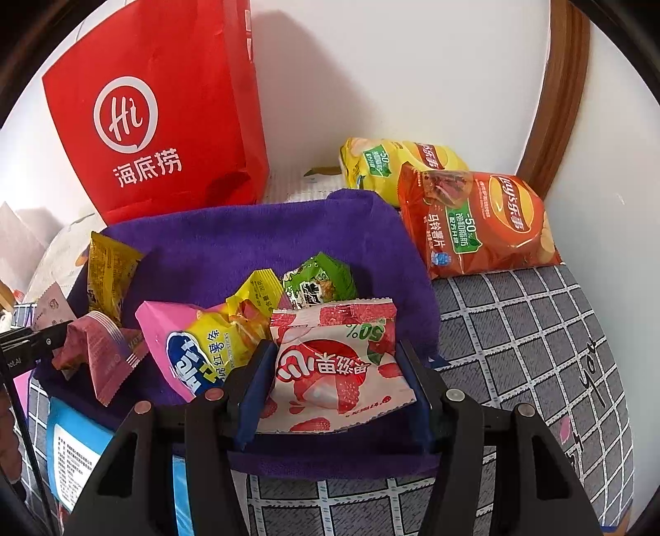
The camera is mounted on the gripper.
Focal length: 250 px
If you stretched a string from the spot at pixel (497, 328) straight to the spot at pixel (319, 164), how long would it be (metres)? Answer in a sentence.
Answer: The spot at pixel (319, 164) lies at a distance from the spot at pixel (497, 328) of about 0.310m.
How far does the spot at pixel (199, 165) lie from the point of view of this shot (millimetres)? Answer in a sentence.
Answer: From the viewpoint of this photo, the spot at pixel (199, 165) is 199mm away.
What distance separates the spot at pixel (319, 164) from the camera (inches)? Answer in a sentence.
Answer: The spot at pixel (319, 164) appears at a camera distance of 13.5in.
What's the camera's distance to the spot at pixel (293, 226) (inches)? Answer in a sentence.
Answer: Along the camera's viewing axis, the spot at pixel (293, 226) is 8.7in out.
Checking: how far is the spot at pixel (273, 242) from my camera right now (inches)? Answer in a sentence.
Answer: Measured from the camera, the spot at pixel (273, 242) is 8.8in away.
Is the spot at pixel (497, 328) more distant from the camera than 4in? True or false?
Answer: true
